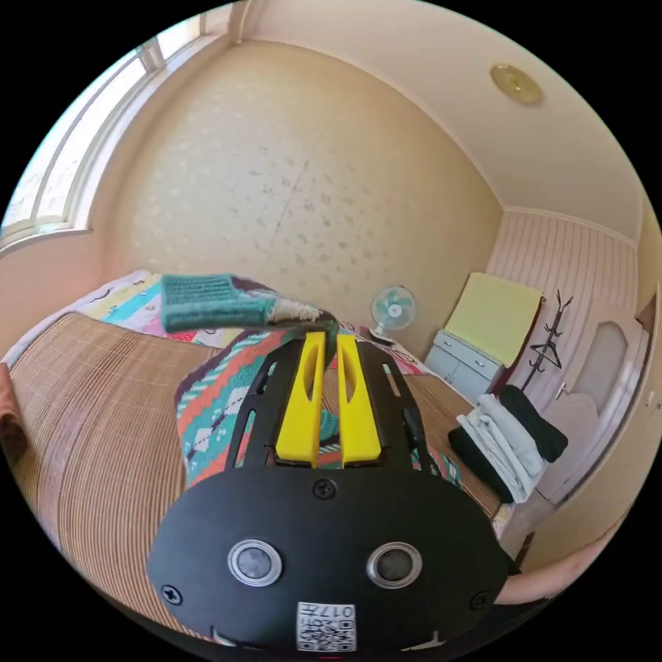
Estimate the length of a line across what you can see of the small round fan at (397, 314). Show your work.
Actual span: about 40.1 cm
Edges: (372, 313), (413, 316)
Span in pixels = sqrt((413 - 372)^2 + (316 - 313)^2) = 41 px
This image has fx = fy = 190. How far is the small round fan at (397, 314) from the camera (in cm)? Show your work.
Depth = focal length * actual span / span in pixels = 190 * 40.1 / 41 = 185.8 cm
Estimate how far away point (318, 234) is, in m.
1.568
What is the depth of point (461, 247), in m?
2.163
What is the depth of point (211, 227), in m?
1.252
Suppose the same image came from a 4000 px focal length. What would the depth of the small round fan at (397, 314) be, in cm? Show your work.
Depth = focal length * actual span / span in pixels = 4000 * 40.1 / 41 = 3912.2 cm
